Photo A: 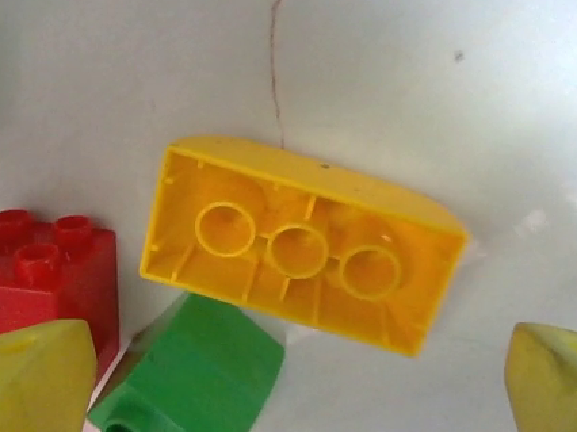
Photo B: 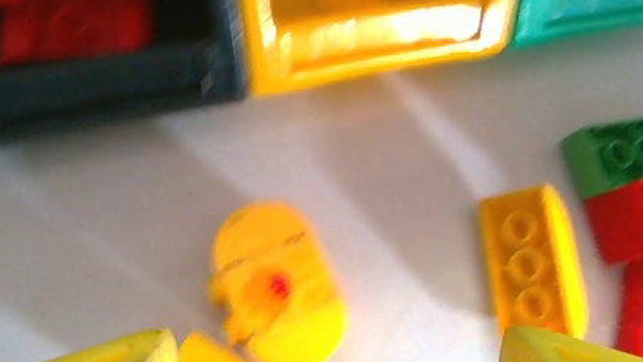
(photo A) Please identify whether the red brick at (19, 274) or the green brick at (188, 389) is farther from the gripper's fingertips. The red brick
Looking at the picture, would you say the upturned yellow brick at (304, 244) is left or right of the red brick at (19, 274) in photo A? Right
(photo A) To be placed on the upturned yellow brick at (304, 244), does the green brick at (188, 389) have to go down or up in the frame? Up
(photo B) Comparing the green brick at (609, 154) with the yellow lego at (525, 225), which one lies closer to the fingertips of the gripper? The yellow lego
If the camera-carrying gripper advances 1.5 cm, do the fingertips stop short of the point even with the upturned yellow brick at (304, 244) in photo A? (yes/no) Yes
